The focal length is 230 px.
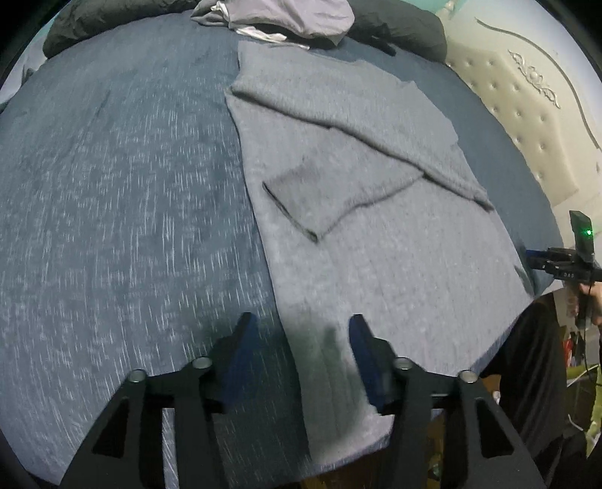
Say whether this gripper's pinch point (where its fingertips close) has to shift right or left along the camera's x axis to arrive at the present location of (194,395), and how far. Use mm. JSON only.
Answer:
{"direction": "left", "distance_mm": 34}

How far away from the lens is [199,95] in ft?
0.714

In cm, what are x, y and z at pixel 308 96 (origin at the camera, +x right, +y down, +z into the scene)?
(0.8, -21.3, 26.0)

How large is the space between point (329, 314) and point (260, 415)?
9.4 centimetres

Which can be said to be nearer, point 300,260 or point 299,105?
point 300,260

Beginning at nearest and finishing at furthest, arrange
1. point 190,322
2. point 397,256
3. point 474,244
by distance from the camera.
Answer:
1. point 190,322
2. point 397,256
3. point 474,244

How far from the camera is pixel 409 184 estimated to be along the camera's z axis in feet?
0.884

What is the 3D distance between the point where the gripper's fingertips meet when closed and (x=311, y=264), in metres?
0.063

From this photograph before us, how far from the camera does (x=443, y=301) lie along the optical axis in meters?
0.216

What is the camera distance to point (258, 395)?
0.469ft

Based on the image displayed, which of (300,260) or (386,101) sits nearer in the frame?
(300,260)

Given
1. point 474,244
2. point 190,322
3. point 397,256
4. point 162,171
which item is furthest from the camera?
point 474,244

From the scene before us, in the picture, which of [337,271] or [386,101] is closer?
[337,271]

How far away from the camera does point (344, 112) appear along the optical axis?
26.9 centimetres

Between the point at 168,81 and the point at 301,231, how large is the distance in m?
0.290

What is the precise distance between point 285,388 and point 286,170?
188 mm

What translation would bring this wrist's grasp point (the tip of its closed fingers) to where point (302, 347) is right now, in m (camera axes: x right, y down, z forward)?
(0.000, 0.033, 0.030)

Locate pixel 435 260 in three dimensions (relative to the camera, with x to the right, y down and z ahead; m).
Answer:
(0.152, 0.007, 0.235)

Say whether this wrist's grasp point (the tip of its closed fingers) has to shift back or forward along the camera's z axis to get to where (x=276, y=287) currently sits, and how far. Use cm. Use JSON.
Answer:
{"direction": "forward", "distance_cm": 4.2}

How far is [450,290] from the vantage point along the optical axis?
22.5cm

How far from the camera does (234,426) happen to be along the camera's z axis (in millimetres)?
129

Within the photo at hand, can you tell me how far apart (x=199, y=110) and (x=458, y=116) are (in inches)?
27.32

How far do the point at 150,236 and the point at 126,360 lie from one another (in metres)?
0.098

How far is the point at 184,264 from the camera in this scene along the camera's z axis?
0.522 feet

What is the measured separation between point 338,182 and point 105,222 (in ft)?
0.739

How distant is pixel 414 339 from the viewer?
0.619 ft

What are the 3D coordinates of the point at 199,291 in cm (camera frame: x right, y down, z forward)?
(-7.5, 2.7, 15.7)
